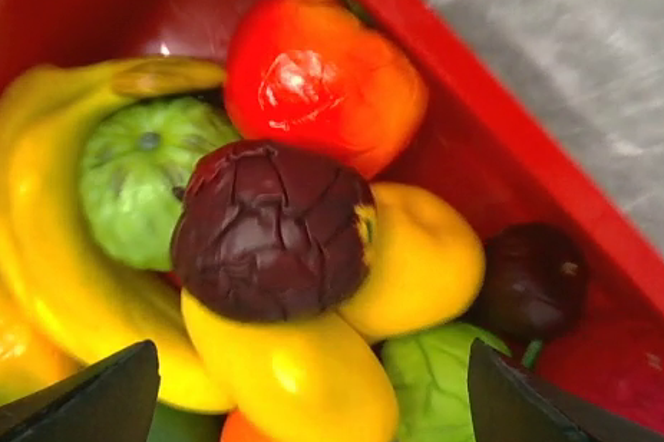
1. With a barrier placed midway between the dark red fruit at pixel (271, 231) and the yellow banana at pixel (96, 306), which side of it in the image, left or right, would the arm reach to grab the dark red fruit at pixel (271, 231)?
Right
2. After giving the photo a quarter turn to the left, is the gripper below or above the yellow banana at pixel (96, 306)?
Above
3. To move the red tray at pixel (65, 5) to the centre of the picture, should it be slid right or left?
Right
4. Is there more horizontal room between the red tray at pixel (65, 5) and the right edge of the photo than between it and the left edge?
Yes
